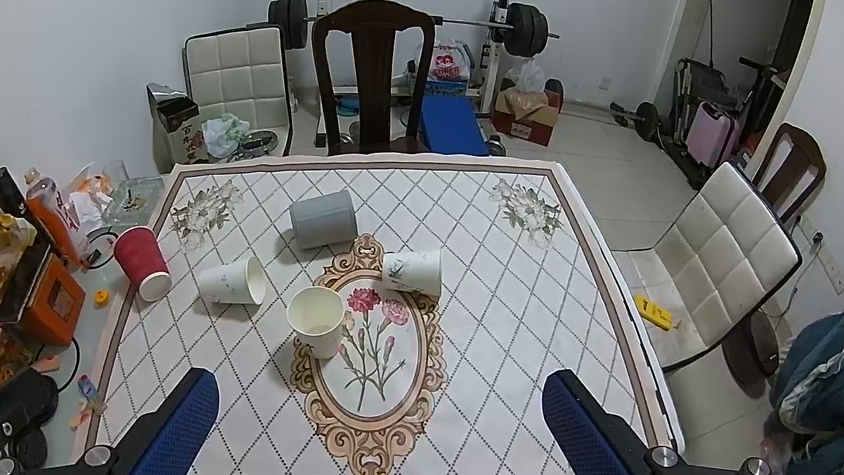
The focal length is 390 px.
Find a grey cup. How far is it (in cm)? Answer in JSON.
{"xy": [322, 218], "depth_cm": 60.7}
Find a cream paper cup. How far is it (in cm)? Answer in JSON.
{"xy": [317, 321], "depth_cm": 48.4}
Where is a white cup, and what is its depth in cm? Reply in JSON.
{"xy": [231, 279], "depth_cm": 53.8}
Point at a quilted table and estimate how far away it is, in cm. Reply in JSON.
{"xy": [497, 400], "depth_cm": 49.3}
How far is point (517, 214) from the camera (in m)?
0.726
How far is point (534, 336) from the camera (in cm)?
55.7
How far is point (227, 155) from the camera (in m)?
1.308
